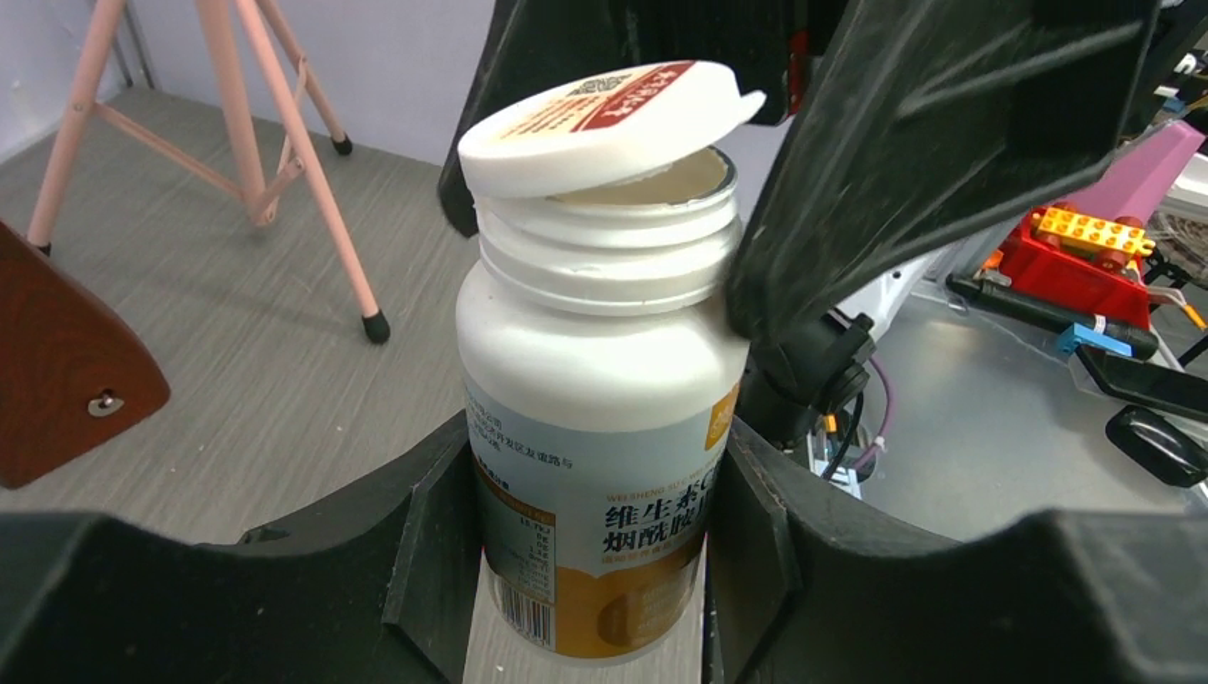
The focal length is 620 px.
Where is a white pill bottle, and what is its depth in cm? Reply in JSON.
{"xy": [597, 342], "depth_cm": 8.6}
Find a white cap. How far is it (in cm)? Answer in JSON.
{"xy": [597, 131], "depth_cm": 7.2}
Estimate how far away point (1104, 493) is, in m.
0.587
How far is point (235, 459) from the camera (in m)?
0.433
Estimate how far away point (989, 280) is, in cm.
75.8
